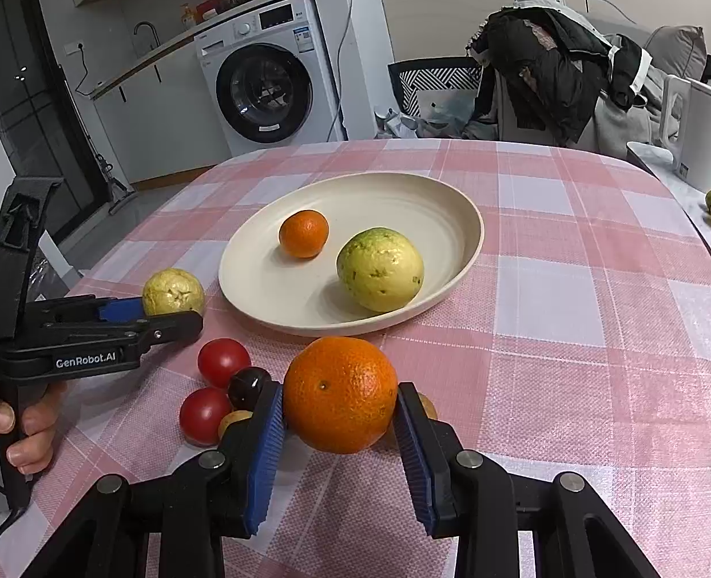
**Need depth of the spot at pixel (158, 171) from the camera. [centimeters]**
Looking through the camera, the spot at pixel (158, 171) is about 221.0 centimetres away.

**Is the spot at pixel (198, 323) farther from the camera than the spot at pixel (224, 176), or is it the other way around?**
Of the spot at pixel (198, 323) and the spot at pixel (224, 176), the one farther from the camera is the spot at pixel (224, 176).

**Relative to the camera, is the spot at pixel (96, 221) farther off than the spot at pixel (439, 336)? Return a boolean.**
True

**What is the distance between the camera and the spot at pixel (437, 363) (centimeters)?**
In camera coordinates, the spot at pixel (437, 363) has a depth of 18.7 centimetres.

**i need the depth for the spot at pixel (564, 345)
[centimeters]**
The distance from the camera to the spot at pixel (564, 345) is 17.8 centimetres.

